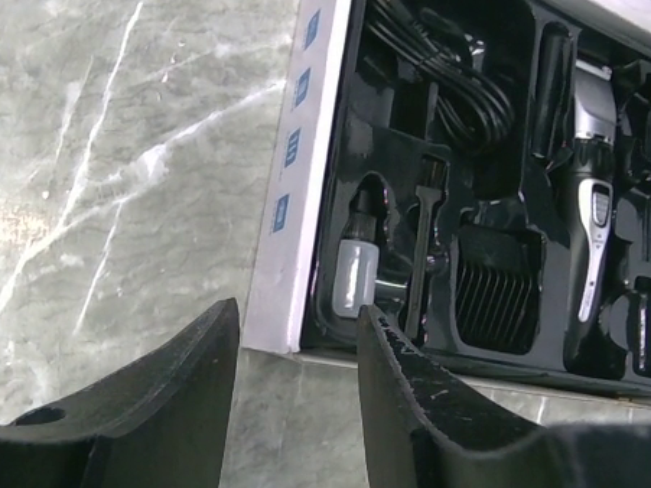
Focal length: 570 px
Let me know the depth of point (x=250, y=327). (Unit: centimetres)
25 cm

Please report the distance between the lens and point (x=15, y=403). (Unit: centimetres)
22 cm

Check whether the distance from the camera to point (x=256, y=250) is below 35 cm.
Yes

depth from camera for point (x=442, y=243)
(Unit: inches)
10 in

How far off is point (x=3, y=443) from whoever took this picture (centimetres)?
4 cm

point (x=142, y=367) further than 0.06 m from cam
Yes

